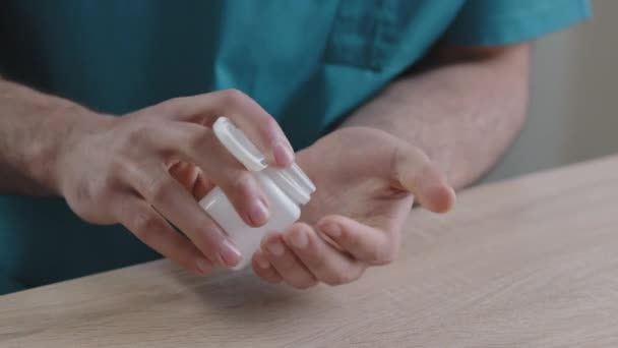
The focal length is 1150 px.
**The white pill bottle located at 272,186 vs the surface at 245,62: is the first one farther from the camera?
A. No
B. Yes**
A

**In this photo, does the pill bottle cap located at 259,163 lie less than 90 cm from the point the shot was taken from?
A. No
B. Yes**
B

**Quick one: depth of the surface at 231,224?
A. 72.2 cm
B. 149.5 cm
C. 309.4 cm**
A

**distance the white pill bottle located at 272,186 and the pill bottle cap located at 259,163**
2.3 cm.

